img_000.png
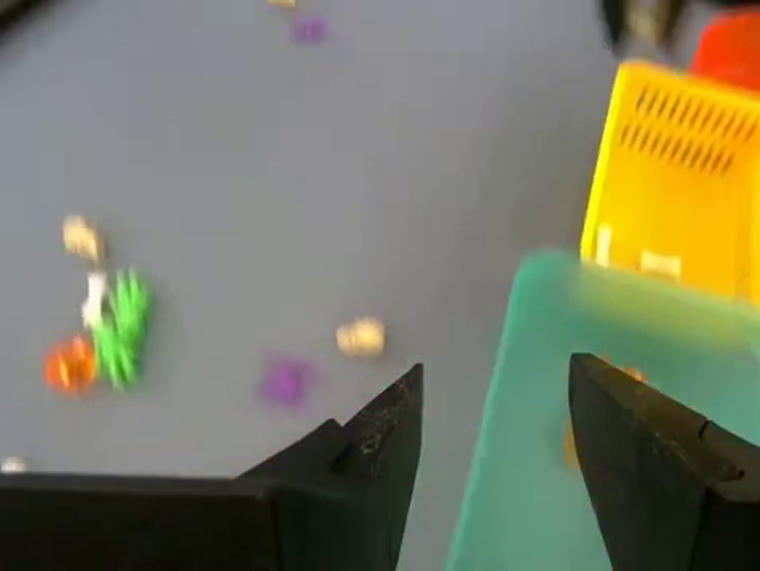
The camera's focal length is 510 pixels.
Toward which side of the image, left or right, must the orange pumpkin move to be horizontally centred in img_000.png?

right

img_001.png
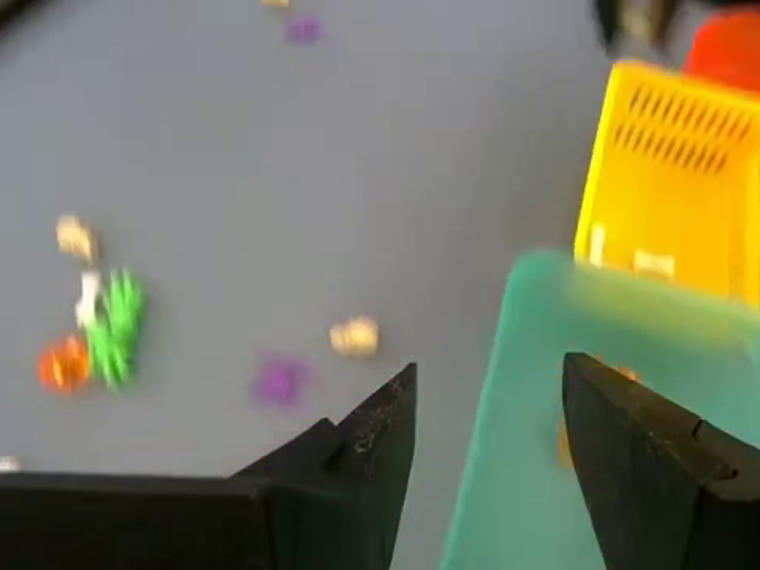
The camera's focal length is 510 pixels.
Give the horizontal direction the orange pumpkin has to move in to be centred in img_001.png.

right

